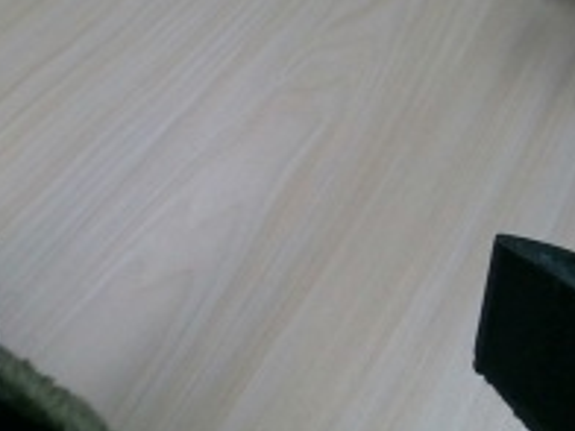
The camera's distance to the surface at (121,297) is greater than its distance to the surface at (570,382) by 186 mm.
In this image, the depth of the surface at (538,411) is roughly 91 mm.
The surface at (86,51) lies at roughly 338 mm from the camera.
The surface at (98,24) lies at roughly 349 mm from the camera.
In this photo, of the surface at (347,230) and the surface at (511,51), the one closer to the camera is the surface at (347,230).
